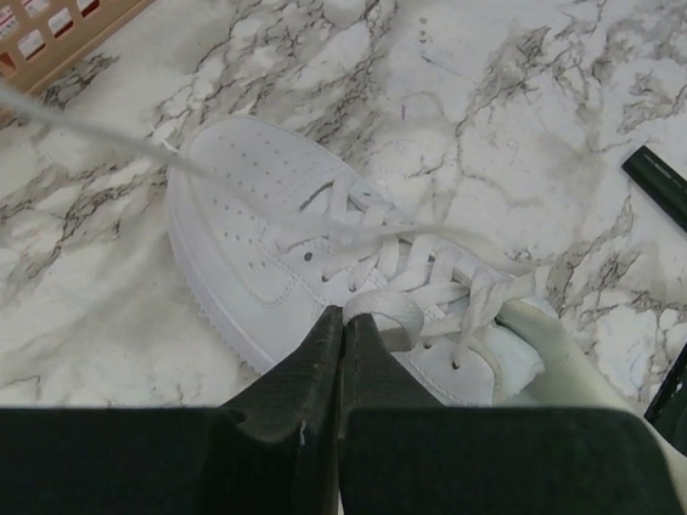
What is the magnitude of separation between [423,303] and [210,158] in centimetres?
12.8

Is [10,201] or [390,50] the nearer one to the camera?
[10,201]

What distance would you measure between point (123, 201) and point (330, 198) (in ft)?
0.431

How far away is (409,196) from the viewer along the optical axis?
32.3cm

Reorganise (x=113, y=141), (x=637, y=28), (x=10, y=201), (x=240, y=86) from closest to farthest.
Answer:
1. (x=10, y=201)
2. (x=113, y=141)
3. (x=240, y=86)
4. (x=637, y=28)

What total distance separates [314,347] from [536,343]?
118mm

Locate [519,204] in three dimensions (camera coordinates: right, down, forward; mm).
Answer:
(114, -34, 332)

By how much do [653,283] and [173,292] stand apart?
0.958 ft

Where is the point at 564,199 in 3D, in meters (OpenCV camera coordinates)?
(0.146, -0.038, 0.339)

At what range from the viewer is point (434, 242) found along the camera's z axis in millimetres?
206

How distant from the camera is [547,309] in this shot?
0.634 feet

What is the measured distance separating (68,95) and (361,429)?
34.1cm

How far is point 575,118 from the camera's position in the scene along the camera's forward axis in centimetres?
36.5

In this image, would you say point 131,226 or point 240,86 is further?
point 240,86

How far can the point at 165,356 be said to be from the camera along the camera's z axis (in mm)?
271

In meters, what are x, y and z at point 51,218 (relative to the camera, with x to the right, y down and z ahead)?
(-0.155, -0.021, 0.287)

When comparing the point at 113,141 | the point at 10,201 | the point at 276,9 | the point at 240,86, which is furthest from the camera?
the point at 276,9

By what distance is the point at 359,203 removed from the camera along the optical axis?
0.744 ft

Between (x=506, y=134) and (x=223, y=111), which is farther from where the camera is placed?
(x=506, y=134)

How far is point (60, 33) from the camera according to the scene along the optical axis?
30.4 centimetres

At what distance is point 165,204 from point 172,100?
0.070 meters

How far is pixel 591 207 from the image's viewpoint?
0.340 metres

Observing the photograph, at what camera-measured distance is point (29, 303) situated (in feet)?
0.889
